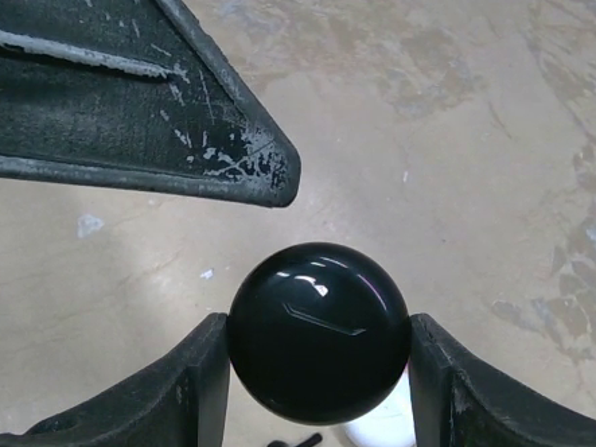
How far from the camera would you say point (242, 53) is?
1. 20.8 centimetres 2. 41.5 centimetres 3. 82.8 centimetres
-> 2
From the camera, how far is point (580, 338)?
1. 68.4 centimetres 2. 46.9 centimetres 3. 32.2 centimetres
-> 3
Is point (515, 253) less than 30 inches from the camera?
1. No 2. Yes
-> 2
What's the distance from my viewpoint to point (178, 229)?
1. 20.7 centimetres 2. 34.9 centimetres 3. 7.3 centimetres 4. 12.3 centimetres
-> 2
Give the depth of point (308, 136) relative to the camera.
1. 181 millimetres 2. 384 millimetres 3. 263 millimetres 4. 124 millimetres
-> 2
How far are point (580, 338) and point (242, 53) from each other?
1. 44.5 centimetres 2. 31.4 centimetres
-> 2
